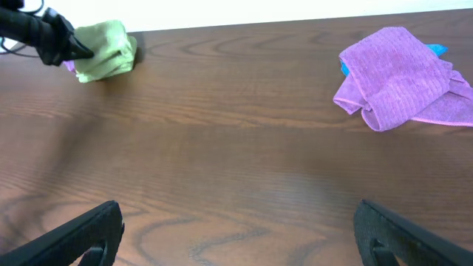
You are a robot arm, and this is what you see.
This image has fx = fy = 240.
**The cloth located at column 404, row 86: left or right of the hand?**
right

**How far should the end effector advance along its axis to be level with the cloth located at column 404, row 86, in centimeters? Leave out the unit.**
30.9

